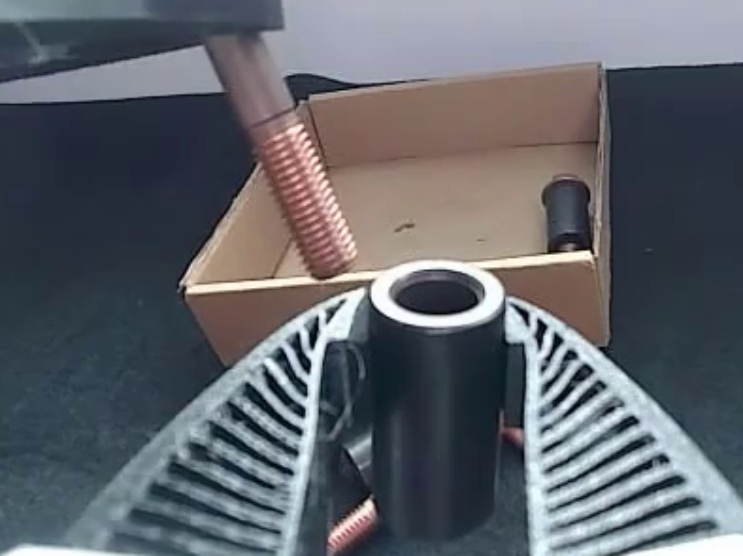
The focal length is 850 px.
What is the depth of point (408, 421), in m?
0.122
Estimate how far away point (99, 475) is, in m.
0.310
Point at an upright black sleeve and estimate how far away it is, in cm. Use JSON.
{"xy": [434, 425], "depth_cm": 12.1}
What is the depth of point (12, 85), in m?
0.644
